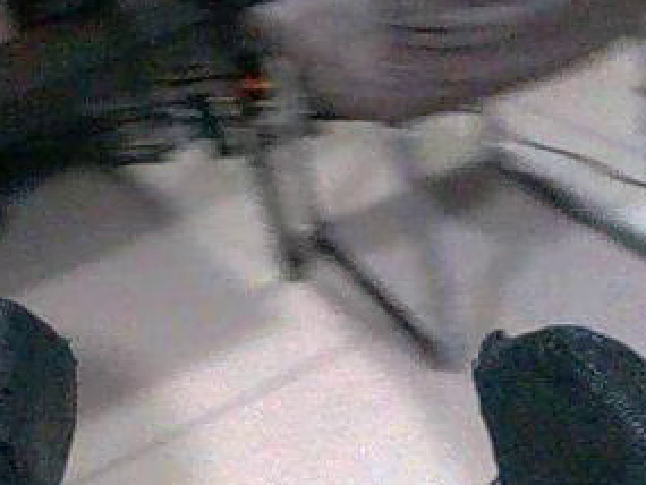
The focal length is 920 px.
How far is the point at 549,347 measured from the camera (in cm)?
9.5

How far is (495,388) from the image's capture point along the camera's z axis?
0.106 m

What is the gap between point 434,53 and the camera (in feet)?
3.411

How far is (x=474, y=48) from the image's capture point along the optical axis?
1051 millimetres

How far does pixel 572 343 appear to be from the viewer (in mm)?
92

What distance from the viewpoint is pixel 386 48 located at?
1.032 metres

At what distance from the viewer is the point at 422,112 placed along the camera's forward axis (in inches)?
43.09

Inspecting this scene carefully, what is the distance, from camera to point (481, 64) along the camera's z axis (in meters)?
1.069
